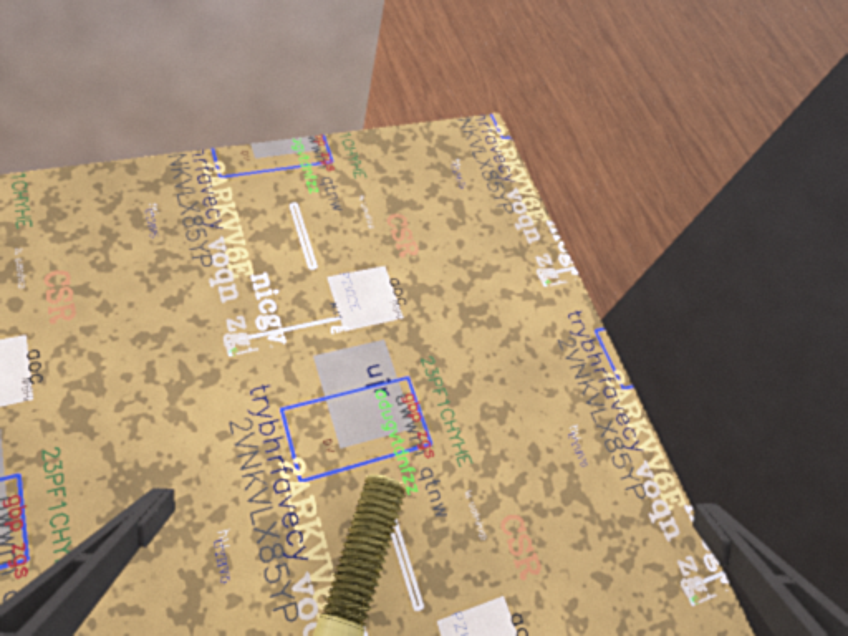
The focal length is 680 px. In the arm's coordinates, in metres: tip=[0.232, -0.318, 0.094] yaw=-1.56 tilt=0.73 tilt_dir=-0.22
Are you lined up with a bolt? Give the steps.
Bolt: at (361, 558)
Going straight down, the gripper lands at: (353, 589)
Gap right in the picture ≈ 0.002 m
Gap up in the picture ≈ 0.012 m
Picture right, in the arm's axes = (cos(yaw), sin(yaw)) = (cos(-1.56), sin(-1.56)) = (0.011, -1.000)
Picture up, in the arm's axes = (-sin(yaw), cos(yaw)) = (1.000, 0.011)
Move = gap right × picture right + gap up × picture up = 0.002 × (0.011, -1.000) + 0.012 × (1.000, 0.011) = (0.012, -0.002) m
New position = tip + move = (0.232, -0.318) + (0.012, -0.002) = (0.244, -0.320) m
Length of the move = √(0.012² + (-0.002)²) = 0.012 m
Lined up (within 0.02 m)? 0.012 < 0.02, so yes
